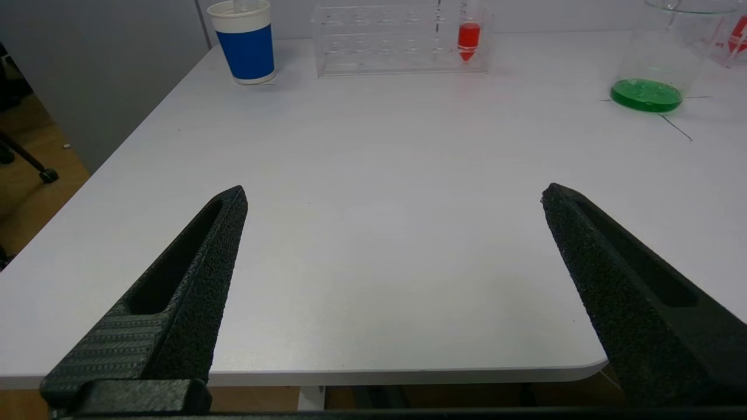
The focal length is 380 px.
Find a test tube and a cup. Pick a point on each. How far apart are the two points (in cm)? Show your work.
Test tube: at (470, 27), depth ~ 49.6 cm
Cup: at (242, 28), depth ~ 47.8 cm
Offset in the image plane ~ 29.7 cm
Depth offset = 49.6 - 47.8 = 1.8 cm
Distance = sqrt(offset in the image plane**2 + depth offset**2) = sqrt(29.7**2 + 1.8**2) = 29.8 cm
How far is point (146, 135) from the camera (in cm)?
43.3
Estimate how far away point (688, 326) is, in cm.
6.8
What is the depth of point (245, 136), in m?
0.423
